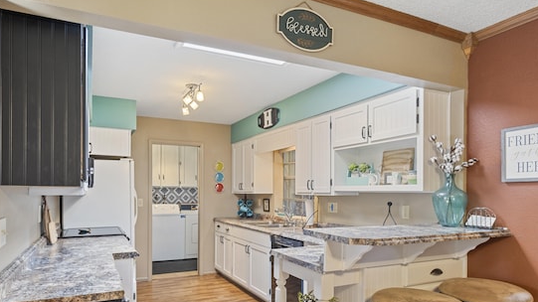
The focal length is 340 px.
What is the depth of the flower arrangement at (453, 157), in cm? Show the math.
Endpoints: (429, 159), (478, 159)
Actual span ≈ 32.9 cm
Apparent span = 478 − 429 = 49 px
Depth = focal length × actual span ÷ apparent span = 340 × 32.9 ÷ 49 = 228.3 cm
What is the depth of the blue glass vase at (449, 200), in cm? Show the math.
Endpoints: (449, 173), (449, 227)
Actual span ≈ 35.8 cm
Apparent span = 227 − 173 = 54 px
Depth = focal length × actual span ÷ apparent span = 340 × 35.8 ÷ 54 = 225.4 cm
